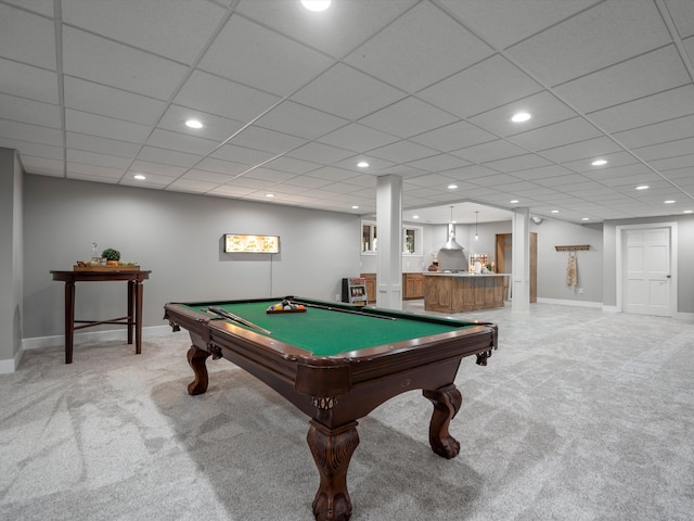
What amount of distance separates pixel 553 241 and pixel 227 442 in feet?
34.0

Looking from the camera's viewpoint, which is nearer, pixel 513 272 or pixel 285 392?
pixel 285 392

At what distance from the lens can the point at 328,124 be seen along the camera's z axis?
9.64 ft

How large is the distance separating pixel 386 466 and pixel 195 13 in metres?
2.53

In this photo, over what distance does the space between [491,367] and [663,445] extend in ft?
5.55

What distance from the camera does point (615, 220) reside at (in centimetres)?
884

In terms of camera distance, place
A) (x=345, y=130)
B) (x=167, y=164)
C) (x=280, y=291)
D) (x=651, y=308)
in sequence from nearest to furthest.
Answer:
(x=345, y=130) → (x=167, y=164) → (x=280, y=291) → (x=651, y=308)

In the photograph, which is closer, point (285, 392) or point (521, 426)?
point (285, 392)

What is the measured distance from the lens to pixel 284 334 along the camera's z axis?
6.97 feet

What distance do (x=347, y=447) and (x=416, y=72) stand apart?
2077 millimetres

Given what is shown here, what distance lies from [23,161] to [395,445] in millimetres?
5034

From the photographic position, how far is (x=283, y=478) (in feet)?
6.31

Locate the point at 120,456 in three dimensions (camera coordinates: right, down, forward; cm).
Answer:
(-135, 117, 212)

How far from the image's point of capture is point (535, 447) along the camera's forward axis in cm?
224

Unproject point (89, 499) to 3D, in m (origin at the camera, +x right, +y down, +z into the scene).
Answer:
(-1.26, 1.17, 1.74)

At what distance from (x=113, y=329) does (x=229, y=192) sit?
272 centimetres

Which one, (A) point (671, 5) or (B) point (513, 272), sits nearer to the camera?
(A) point (671, 5)

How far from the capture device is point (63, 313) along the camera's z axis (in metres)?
5.01

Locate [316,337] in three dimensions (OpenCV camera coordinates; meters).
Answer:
(-0.18, 0.45, 2.07)

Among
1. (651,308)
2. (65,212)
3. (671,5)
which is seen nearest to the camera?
(671,5)

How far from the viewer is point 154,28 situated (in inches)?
68.6

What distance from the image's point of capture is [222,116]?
9.20 feet

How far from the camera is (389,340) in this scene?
1959 millimetres
